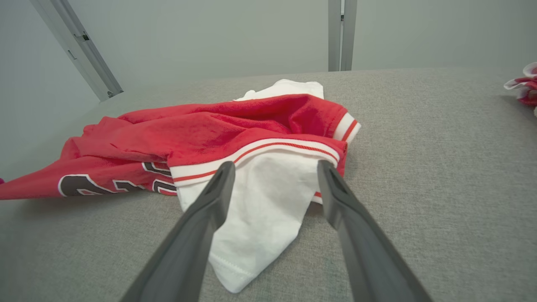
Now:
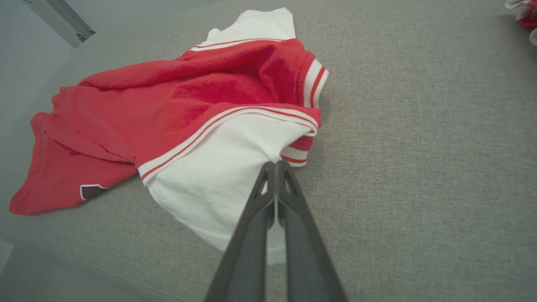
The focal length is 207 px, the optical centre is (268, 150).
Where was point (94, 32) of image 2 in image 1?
[123, 91]
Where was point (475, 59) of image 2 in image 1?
[488, 129]
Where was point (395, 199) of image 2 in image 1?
[440, 269]
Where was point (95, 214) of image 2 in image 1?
[76, 262]
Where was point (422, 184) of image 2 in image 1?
[467, 251]
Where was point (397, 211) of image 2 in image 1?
[445, 283]
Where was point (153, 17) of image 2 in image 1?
[183, 82]
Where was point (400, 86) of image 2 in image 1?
[422, 149]
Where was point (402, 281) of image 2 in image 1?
out of view
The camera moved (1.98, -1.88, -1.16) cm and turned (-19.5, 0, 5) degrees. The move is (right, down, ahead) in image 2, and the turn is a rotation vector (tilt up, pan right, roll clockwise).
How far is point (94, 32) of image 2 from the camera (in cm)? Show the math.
Same point in image 1: (123, 91)
Lens distortion: too large to triangulate
Estimated depth ≈ 86.5 cm
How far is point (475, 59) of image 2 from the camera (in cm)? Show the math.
Same point in image 1: (488, 129)
Lens distortion: too large to triangulate
Estimated depth ≈ 20.0 cm
